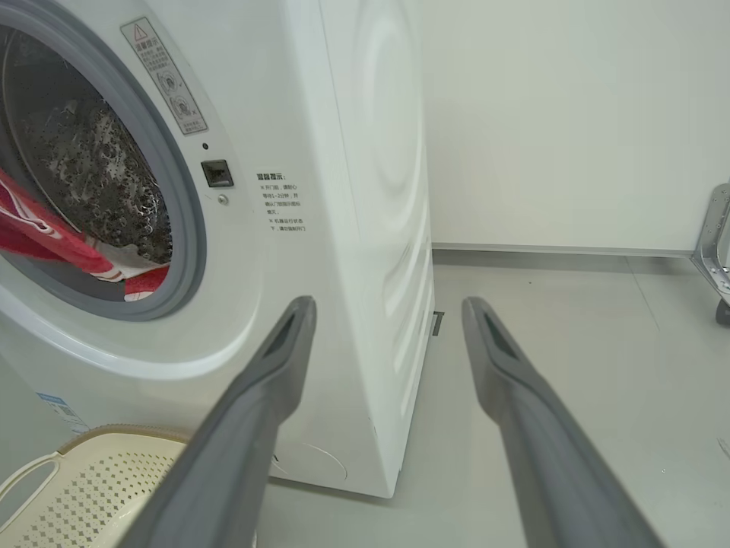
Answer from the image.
Query: From the camera's point of view, which is nearer: the spot at pixel (x=380, y=257) or the spot at pixel (x=411, y=511)?
Result: spot at pixel (x=380, y=257)
Query: From the camera's point of view, which is nearer: the spot at pixel (x=404, y=216) or the spot at pixel (x=294, y=190)?
Result: spot at pixel (x=294, y=190)
Query: From the camera's point of view, which is nearer: the spot at pixel (x=261, y=438) or the spot at pixel (x=721, y=238)?
Result: spot at pixel (x=261, y=438)
Query: What depth does the camera see the spot at pixel (x=626, y=31) at (m)? Leave out the unit.
Result: 0.641
Query: I want to know how far the spot at pixel (x=261, y=438) is from the spot at pixel (x=626, y=31). Report lengths in m. Leave out the unit.
Result: 0.863
Query: dist the spot at pixel (x=404, y=216) to the spot at pixel (x=380, y=257) (m)? Leave out the unit.
Result: 0.137
Query: Measure the straight-line distance from the spot at pixel (x=721, y=238) to the spot at pixel (x=294, y=190). Report lengths in m. Leave out the unit.
Result: 0.939
